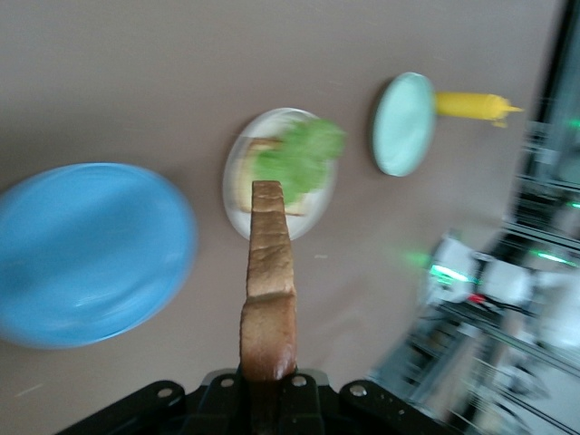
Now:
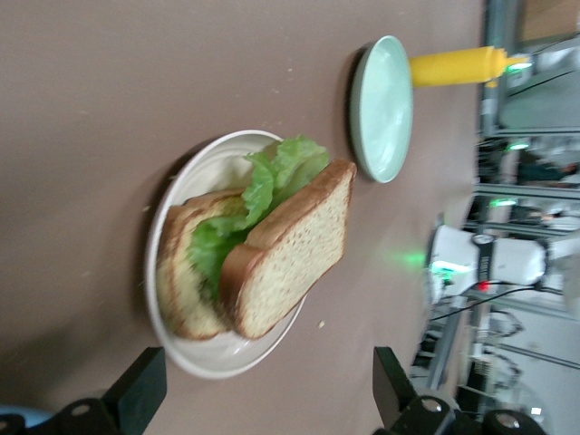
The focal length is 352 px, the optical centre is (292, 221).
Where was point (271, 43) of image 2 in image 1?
[323, 65]
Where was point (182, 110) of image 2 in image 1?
[264, 92]
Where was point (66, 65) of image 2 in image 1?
[220, 61]
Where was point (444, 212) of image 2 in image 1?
[462, 231]
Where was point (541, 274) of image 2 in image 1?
[526, 298]
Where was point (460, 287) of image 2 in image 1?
[454, 294]
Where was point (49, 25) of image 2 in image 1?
[218, 44]
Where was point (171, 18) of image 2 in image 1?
[270, 45]
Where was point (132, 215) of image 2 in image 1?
[227, 137]
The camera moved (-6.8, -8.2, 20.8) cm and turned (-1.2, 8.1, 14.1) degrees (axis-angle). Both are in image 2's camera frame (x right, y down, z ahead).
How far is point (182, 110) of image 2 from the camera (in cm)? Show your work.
Match in image 1: (264, 92)
Lens distortion: small
Without the rotation = (264, 92) rotated by (1.2, -8.1, -14.1) degrees = (180, 97)
Shift in y = 97 - 110 = -13 px
Pixels from centre = 97 - 221 = -124 px
Depth = (focal length × move down - pixels from centre × move ahead) / shift = (352 × (-8.2) - (-124) × 20.8) / (-13) = (-2886.4 - (-2579.2)) / (-13) = -307.2 / (-13) = 23.6 cm
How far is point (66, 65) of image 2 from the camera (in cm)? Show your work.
Match in image 1: (220, 61)
Lens distortion: small
Without the rotation = (220, 61) rotated by (1.2, -8.1, -14.1) degrees = (125, 74)
Shift in x = 125 - 66 = 59 px
Pixels from centre = 125 - 292 = -167 px
Depth = (focal length × move right - pixels from centre × move ahead) / shift = (352 × (-6.8) - (-167) × 20.8) / 59 = (-2393.6 - (-3473.6)) / 59 = 1080 / 59 = 18.3 cm
